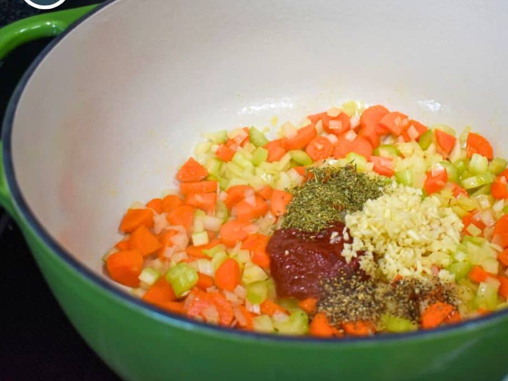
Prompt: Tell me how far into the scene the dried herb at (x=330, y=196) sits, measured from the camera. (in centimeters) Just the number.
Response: 47.9

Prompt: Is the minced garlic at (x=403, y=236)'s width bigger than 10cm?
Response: no

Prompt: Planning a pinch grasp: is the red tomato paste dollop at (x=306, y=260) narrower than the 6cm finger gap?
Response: yes

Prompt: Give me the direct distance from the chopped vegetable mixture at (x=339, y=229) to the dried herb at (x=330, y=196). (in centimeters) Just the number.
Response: 2.1

